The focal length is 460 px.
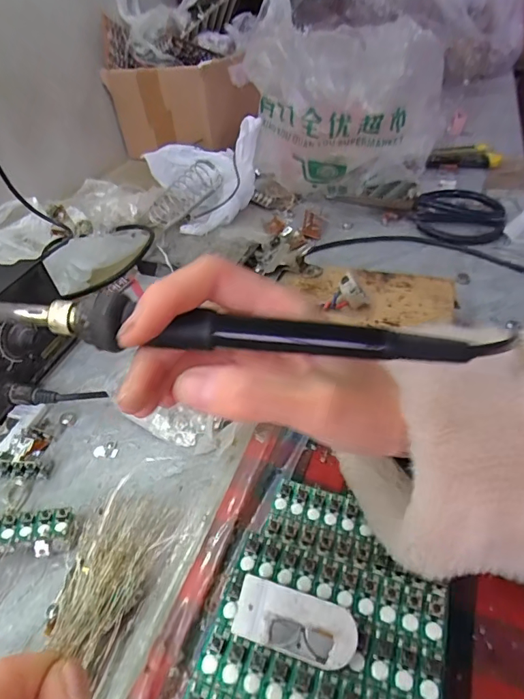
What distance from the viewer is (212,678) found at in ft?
0.635

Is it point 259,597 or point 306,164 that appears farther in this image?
point 306,164

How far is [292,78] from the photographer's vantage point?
0.467 m

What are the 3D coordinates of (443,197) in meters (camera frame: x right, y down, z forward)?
(0.219, -0.183, 0.554)

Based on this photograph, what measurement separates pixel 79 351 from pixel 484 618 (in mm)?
349

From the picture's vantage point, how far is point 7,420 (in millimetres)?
344

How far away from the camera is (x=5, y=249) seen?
556mm

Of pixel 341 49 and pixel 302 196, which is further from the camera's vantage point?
pixel 302 196

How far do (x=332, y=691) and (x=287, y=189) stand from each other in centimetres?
51.9

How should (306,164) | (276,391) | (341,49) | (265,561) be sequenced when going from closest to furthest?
(276,391) → (265,561) → (341,49) → (306,164)

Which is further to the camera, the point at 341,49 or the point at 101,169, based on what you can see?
the point at 101,169

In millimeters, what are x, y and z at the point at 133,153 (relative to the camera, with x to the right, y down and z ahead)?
(-225, -344, 789)

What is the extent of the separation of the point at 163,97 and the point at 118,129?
0.130 meters

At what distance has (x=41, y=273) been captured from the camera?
0.369 metres

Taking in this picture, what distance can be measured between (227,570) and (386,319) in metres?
0.206

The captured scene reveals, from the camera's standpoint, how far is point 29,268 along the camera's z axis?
358 mm

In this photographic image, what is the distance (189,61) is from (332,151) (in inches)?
12.58

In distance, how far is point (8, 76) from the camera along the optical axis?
1.842 feet

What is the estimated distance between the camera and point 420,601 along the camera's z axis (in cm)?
21.2

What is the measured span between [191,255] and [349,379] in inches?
13.45

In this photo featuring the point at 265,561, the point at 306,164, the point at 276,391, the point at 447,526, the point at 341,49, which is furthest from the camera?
the point at 306,164

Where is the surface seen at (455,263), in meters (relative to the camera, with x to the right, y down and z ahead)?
(0.198, -0.088, 0.474)

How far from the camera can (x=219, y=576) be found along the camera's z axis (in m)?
0.252
